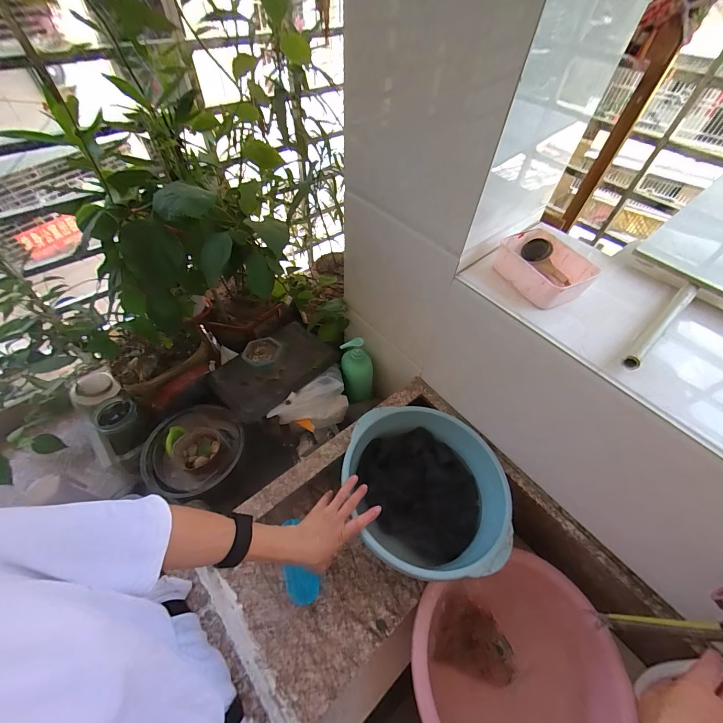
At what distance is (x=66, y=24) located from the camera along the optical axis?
20.73 inches

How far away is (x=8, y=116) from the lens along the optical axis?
21.35 inches

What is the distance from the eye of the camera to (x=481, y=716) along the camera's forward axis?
541 mm

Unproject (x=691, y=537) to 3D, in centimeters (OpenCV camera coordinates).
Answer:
(55.0, 29.2, 54.9)

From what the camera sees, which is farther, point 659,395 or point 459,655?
point 459,655

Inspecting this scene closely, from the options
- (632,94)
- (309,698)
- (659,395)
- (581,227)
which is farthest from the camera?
(581,227)

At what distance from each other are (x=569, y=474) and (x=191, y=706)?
27.78 inches

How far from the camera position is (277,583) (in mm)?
550

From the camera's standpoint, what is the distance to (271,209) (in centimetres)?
79.9

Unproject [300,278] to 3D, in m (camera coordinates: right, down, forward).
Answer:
(-0.162, -0.220, 0.862)

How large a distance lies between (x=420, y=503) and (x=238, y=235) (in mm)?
610

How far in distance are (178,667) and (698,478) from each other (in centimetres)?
75.0

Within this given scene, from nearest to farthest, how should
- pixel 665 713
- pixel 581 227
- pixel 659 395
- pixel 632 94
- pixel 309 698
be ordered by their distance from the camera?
pixel 665 713
pixel 659 395
pixel 309 698
pixel 632 94
pixel 581 227

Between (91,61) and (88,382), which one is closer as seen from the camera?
(91,61)

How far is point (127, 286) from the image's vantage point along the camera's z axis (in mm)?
592

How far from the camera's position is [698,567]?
1.773 feet

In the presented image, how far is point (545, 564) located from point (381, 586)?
0.315 meters

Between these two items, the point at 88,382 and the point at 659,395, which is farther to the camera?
the point at 88,382

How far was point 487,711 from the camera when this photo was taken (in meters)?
0.545

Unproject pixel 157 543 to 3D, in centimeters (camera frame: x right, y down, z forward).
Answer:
(-20.3, 18.0, 32.4)

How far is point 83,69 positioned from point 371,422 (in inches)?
32.28

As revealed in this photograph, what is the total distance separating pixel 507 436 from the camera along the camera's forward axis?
72.8cm

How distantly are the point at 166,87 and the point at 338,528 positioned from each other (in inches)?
33.49
